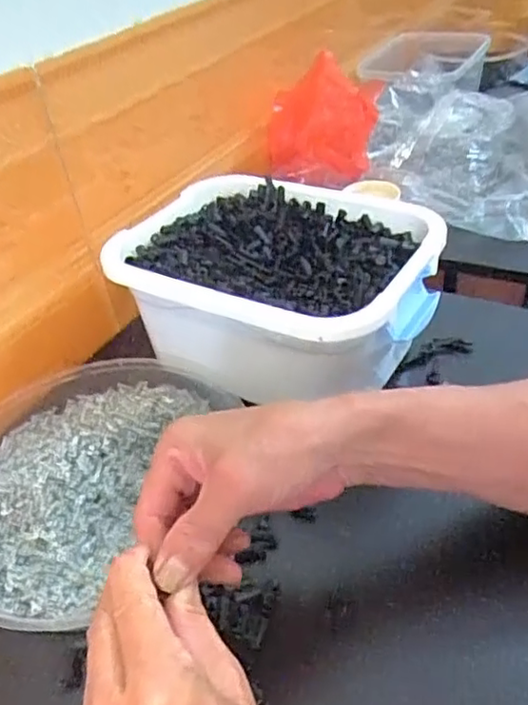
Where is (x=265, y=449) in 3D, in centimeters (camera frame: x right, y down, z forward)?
(0.1, 4.8, 31.1)

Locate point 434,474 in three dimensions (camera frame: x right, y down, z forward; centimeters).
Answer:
(9.8, 7.0, 35.9)

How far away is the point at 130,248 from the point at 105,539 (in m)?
0.25

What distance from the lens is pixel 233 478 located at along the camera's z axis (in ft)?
1.00

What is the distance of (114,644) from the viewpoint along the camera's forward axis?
0.26 metres

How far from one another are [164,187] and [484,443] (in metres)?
0.44

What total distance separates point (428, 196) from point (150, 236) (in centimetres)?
37.0

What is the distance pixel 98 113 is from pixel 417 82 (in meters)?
0.49

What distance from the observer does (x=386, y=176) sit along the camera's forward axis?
0.78 meters

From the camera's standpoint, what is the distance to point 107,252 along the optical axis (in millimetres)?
505

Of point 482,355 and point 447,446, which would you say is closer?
point 447,446

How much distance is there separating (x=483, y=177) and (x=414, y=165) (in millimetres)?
94

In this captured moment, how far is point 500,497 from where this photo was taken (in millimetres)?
374

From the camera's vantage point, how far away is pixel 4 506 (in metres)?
0.45

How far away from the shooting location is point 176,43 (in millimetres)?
643

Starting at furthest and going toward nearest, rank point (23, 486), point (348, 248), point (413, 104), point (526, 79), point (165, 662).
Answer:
point (526, 79)
point (413, 104)
point (348, 248)
point (23, 486)
point (165, 662)

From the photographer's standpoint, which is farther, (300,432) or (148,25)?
(148,25)

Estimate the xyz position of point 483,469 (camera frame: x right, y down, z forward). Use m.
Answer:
(0.127, 0.068, 0.359)

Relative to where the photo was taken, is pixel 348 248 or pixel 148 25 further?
pixel 148 25

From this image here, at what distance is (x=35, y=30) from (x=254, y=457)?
49.09 inches

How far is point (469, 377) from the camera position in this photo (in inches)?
22.39

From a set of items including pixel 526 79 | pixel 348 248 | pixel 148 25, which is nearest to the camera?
pixel 348 248

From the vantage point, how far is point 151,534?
0.32m
